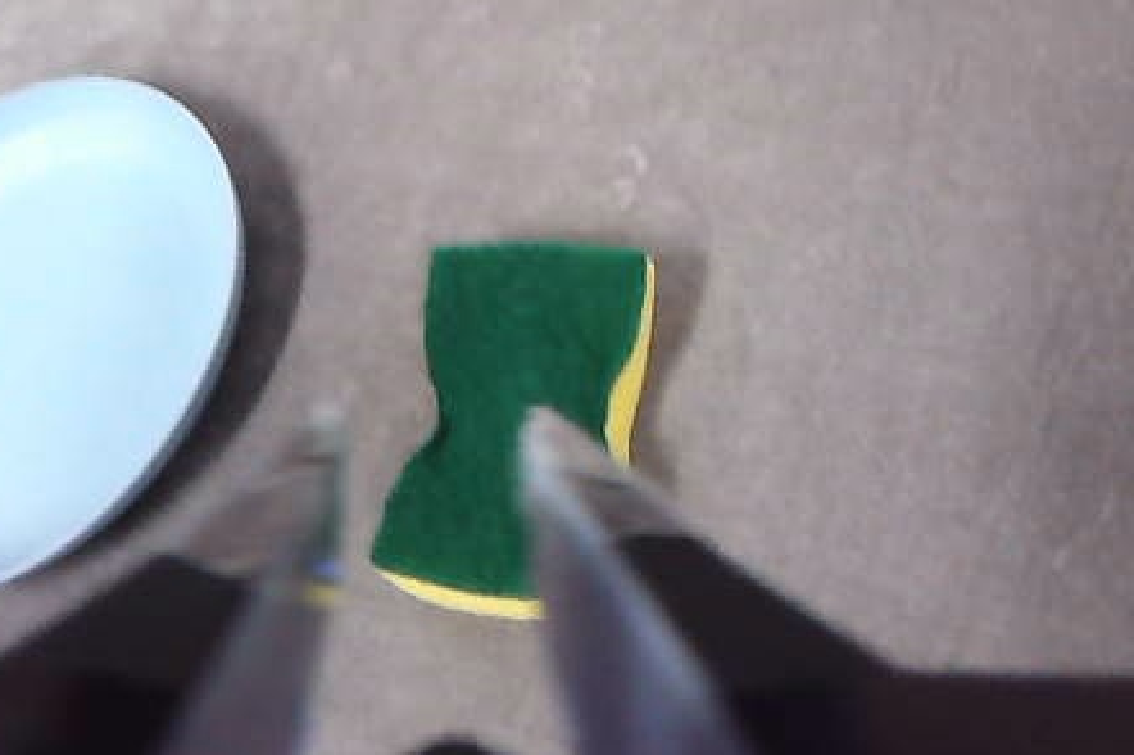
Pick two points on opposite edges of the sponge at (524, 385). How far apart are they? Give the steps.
True size ≈ 10.4 cm
Opposite edges: (478, 613), (554, 243)
Apparent size = √((554 − 478)² + (613 − 243)²) = 378 px
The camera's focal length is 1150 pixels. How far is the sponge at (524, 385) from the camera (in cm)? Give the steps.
Distance from the camera = focal length × true size ÷ apparent size = 1150 × 10.4 ÷ 378 = 31.6 cm
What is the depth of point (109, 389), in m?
0.41
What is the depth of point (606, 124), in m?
0.39
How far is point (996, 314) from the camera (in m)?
0.31
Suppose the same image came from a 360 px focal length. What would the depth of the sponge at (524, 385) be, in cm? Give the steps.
Distance from the camera = focal length × true size ÷ apparent size = 360 × 10.4 ÷ 378 = 9.9 cm
